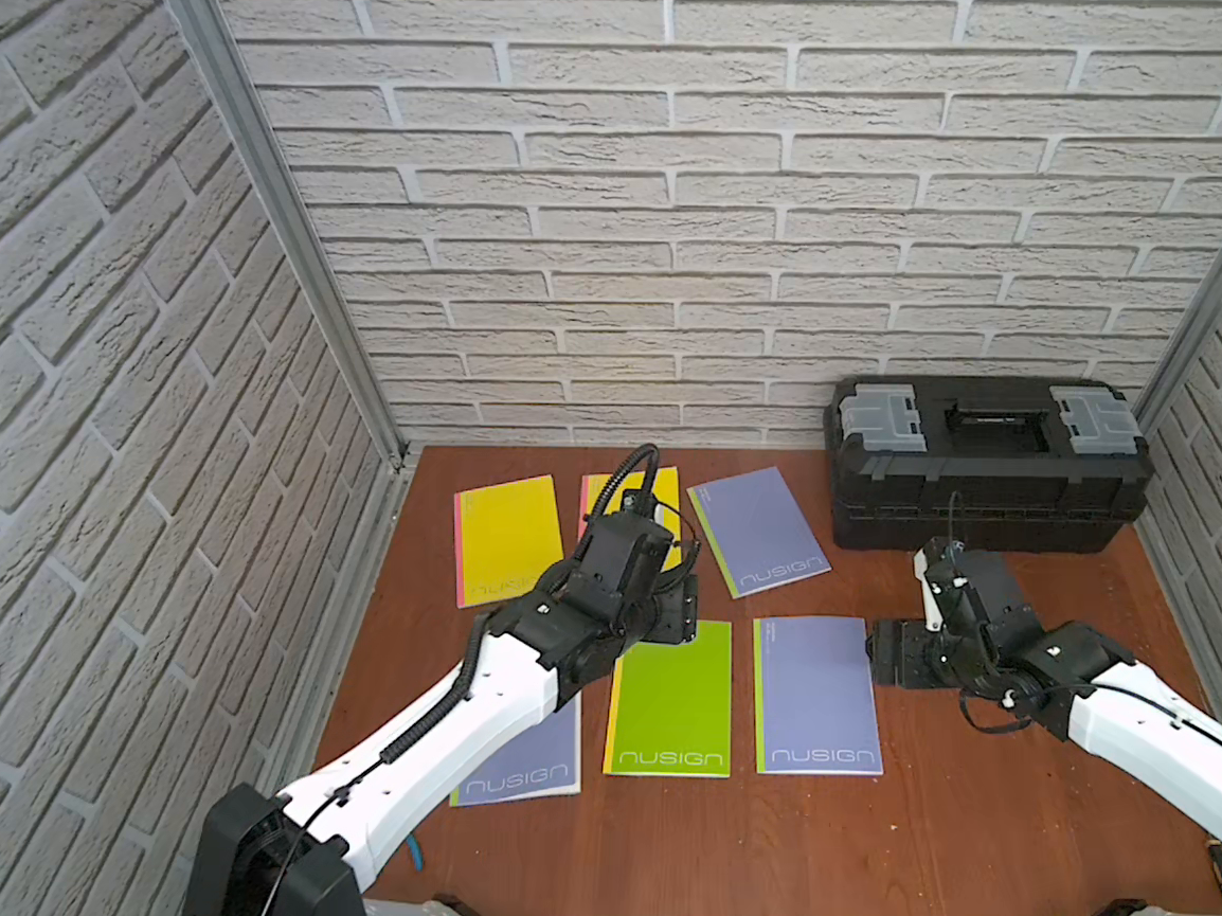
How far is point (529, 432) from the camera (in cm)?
124.9
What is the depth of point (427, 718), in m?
0.491
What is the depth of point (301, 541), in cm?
101.2
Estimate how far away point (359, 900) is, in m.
0.419
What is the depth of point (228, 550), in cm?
85.6
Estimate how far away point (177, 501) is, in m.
0.772
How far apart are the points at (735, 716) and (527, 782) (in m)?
0.254
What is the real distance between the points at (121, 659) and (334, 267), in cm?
56.4
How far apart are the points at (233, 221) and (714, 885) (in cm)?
91.0
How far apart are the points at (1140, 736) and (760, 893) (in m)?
0.459
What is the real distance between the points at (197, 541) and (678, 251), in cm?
65.4
